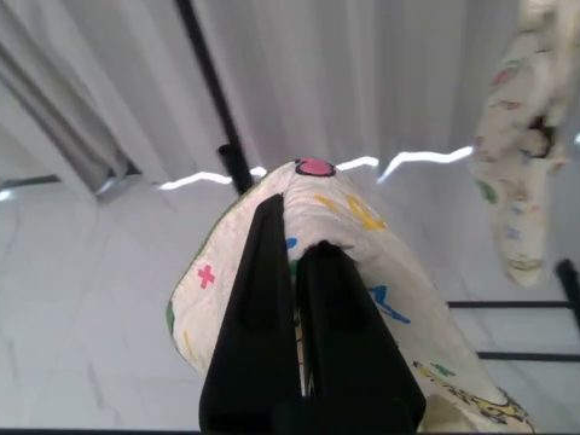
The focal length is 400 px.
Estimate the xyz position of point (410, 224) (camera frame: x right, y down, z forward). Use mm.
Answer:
(397, 24, 1355)

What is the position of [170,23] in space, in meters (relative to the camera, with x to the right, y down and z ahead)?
(-0.349, -0.567, 1.116)

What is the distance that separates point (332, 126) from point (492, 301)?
0.746 meters

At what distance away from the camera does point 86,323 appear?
1.338m

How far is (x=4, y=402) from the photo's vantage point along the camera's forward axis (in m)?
1.206

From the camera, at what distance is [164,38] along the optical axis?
1163 millimetres

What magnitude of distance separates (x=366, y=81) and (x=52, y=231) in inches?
56.11

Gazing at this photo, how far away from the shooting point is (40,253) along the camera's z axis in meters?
1.571

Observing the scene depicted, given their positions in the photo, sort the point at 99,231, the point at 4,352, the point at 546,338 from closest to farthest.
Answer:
the point at 546,338, the point at 4,352, the point at 99,231

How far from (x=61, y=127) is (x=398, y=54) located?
4.129 feet

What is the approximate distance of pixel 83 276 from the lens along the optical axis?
1.458 m

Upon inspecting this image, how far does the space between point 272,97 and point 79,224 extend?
100.9 cm

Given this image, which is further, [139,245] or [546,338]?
[139,245]

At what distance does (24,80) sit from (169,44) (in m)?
0.587

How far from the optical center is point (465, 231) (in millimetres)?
1303

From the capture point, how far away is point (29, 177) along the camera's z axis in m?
1.777

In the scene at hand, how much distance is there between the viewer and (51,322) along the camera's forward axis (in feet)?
4.468

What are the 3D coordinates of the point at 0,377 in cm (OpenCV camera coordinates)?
(-101.0, 56.0, 126.2)

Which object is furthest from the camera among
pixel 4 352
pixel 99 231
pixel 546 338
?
pixel 99 231

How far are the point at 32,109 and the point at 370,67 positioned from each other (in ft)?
3.991

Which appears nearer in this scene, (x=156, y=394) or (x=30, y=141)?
(x=156, y=394)

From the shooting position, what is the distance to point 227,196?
1561 mm
